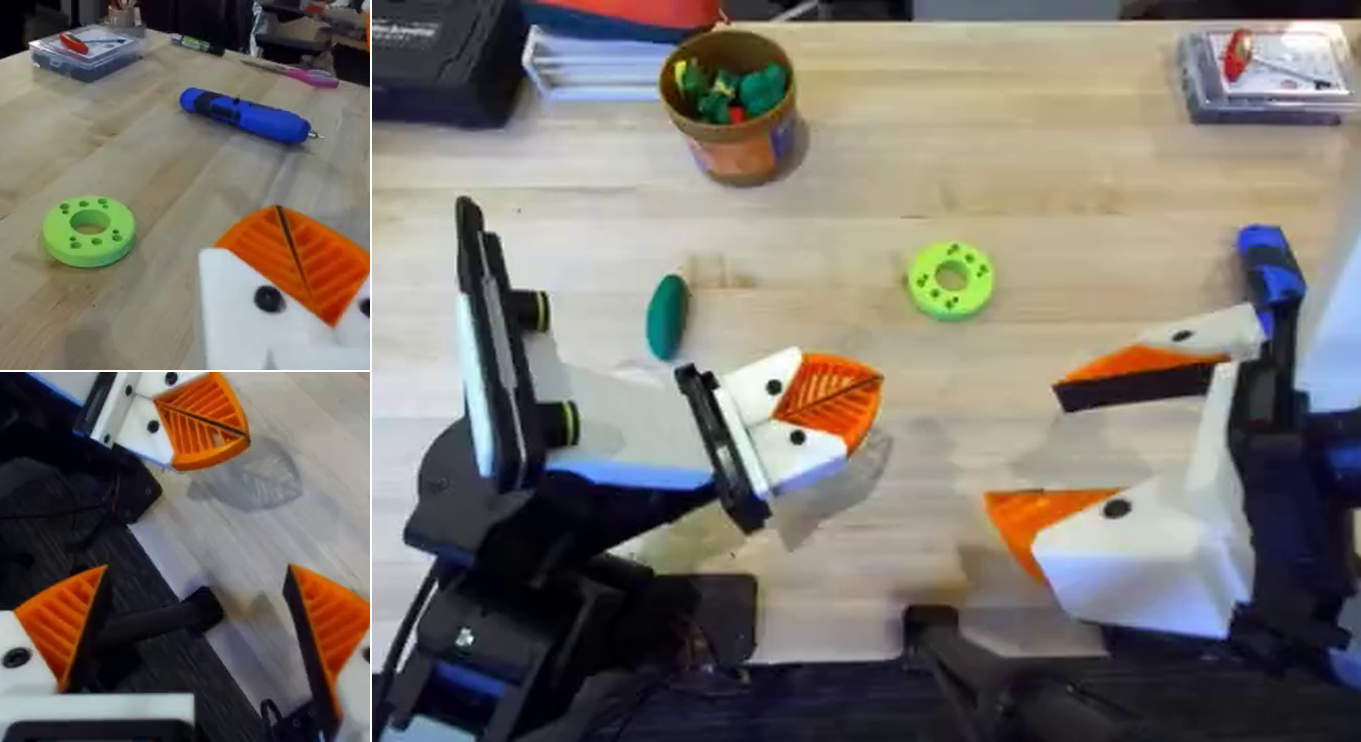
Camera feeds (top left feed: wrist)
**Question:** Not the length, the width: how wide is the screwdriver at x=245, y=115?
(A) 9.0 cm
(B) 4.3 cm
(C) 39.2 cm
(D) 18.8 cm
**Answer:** (B) 4.3 cm

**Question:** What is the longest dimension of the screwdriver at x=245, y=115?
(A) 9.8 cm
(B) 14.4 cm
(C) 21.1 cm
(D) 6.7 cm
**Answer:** (C) 21.1 cm

